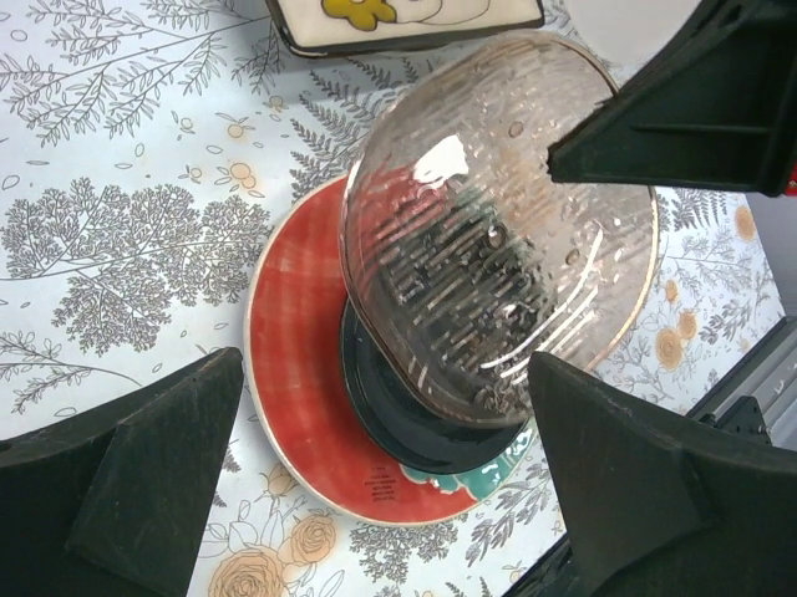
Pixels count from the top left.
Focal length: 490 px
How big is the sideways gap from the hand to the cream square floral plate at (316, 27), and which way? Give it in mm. Close to 39 mm left.
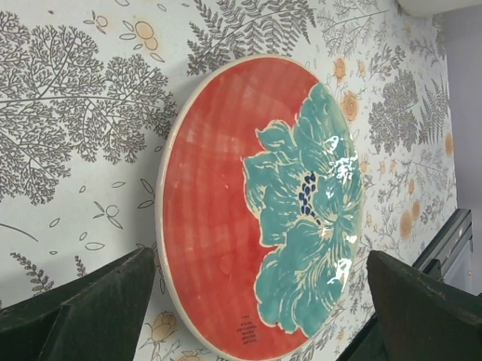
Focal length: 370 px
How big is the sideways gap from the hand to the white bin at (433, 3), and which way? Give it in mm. Close to 198 mm right.
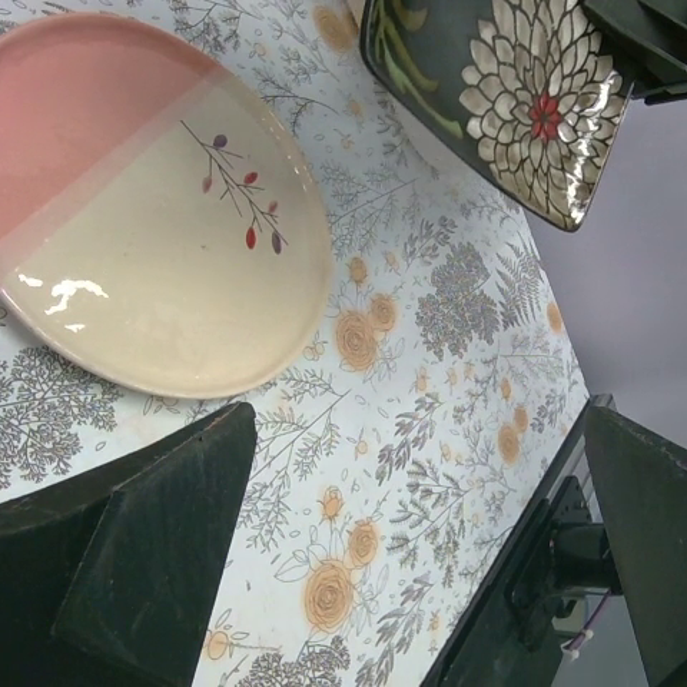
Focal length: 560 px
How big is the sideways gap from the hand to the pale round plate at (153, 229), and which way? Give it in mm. Close to 146 mm left.
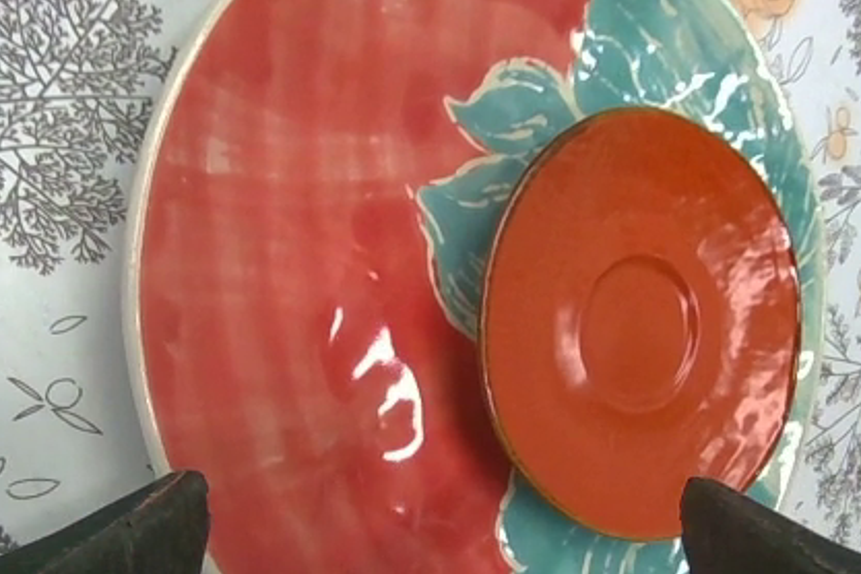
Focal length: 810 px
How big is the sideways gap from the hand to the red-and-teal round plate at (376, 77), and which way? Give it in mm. Close to 17 mm left.
